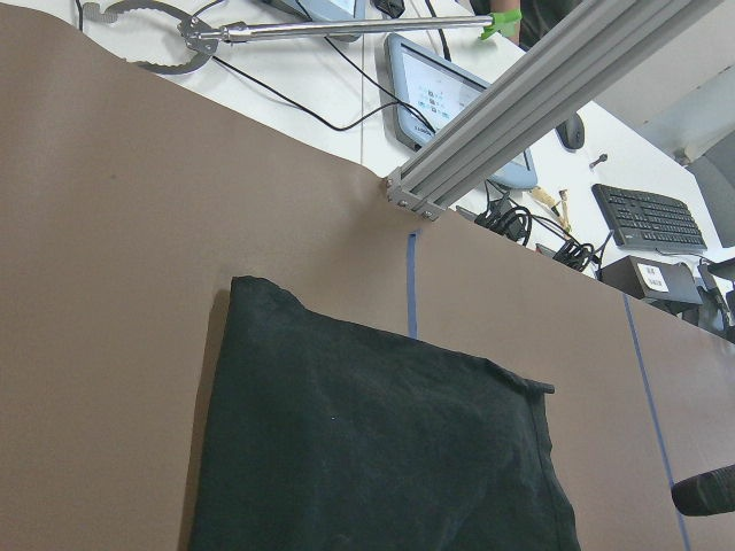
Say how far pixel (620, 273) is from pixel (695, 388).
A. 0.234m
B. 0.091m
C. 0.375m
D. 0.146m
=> A
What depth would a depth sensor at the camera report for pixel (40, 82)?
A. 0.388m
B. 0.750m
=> A
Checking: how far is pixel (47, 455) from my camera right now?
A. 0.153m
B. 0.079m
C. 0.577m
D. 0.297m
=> D
